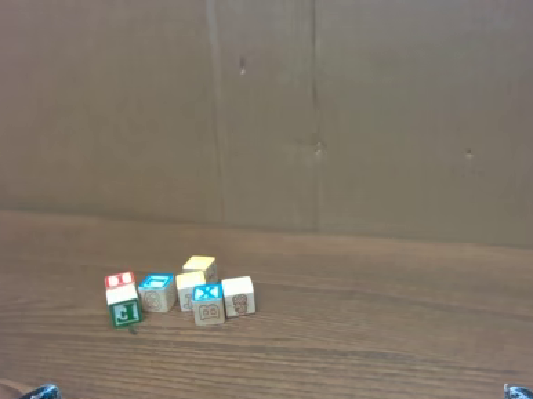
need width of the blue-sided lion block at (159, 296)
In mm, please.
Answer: 39
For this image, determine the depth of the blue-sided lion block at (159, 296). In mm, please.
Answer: 473
